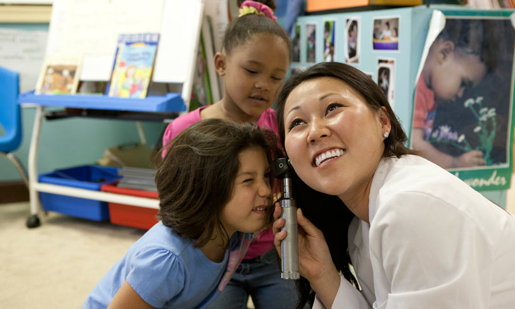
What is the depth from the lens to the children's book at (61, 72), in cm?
241.6
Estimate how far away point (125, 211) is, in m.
2.295
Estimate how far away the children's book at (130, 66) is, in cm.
219.3
